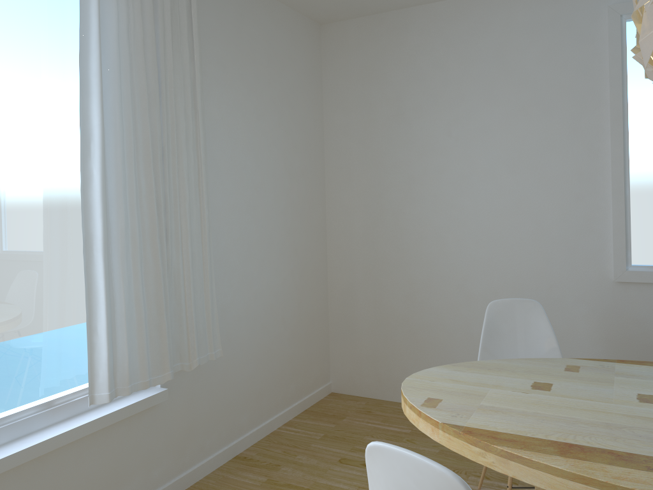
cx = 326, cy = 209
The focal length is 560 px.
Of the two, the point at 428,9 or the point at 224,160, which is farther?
the point at 428,9

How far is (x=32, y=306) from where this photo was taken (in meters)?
2.20

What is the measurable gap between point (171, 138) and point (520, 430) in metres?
1.92

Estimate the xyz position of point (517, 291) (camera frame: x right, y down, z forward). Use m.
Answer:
(1.19, 0.52, 3.53)

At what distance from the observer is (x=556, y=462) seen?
141 centimetres

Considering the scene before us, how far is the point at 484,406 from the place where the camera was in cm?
181

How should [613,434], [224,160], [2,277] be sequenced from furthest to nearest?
[224,160]
[2,277]
[613,434]

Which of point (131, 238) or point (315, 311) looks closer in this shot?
point (131, 238)

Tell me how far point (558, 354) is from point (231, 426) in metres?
1.76

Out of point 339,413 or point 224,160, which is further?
point 339,413

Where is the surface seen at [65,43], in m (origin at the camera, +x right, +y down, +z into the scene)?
(-1.09, -0.69, 2.35)

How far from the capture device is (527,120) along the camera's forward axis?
348 cm

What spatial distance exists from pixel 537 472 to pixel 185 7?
8.09 feet

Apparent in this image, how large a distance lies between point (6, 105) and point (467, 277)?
276cm

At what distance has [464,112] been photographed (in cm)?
366

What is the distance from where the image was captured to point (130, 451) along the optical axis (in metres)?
2.49

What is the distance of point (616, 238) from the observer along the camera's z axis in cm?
322

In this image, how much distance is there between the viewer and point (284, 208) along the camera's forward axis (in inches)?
144

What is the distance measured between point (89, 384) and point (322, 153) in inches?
92.8

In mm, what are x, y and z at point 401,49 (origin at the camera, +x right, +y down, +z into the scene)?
(512, -1092, 3855)

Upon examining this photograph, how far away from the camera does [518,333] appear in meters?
2.73

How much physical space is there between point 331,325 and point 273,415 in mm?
864

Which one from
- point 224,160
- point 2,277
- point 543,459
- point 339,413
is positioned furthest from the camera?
point 339,413
